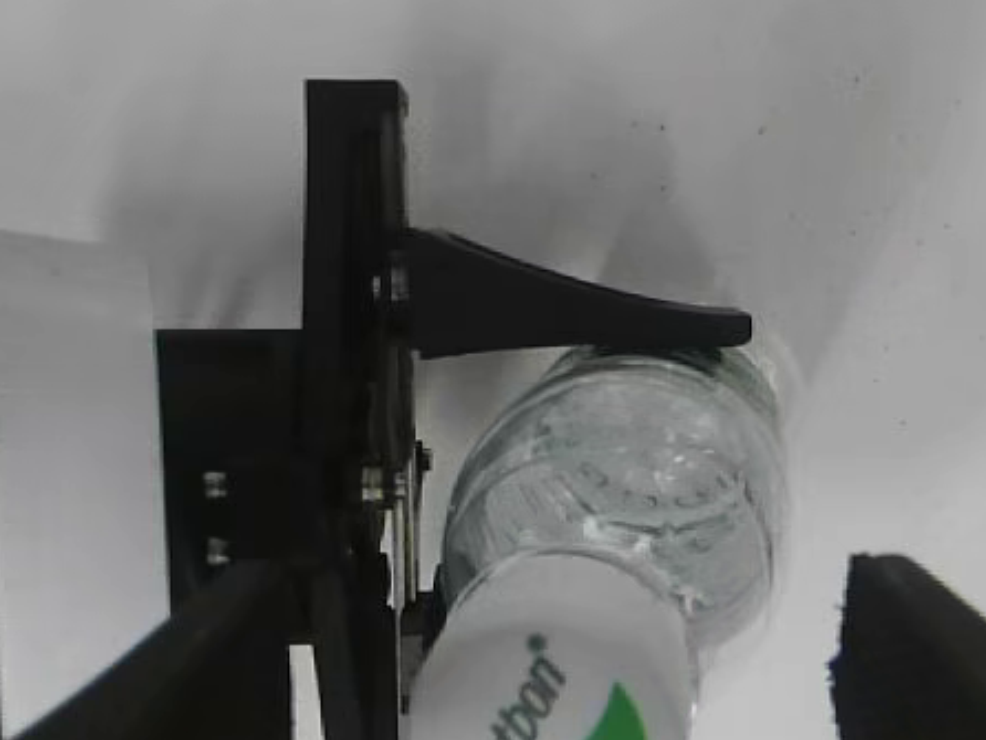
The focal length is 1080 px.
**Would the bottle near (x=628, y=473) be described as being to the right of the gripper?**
yes

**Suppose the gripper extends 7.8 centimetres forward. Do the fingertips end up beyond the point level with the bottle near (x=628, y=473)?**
yes

